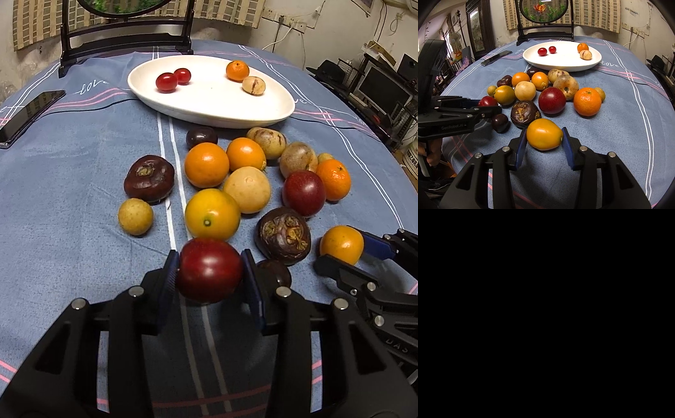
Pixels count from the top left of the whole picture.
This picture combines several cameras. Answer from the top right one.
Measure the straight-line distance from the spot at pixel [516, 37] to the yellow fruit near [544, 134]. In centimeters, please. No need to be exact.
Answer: 157 centimeters
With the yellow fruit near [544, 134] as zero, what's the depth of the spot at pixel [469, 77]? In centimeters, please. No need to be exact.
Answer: 21 centimeters
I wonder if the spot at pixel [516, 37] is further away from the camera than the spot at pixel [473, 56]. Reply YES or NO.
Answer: NO
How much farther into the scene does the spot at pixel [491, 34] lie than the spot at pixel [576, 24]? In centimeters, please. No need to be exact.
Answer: 33 centimeters
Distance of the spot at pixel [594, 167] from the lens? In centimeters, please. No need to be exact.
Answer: 5 centimeters
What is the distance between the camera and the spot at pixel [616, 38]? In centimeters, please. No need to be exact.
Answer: 72 centimeters
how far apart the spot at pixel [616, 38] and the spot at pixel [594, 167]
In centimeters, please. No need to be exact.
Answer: 131 centimeters
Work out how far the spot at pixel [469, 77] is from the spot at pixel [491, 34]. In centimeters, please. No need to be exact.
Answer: 145 centimeters
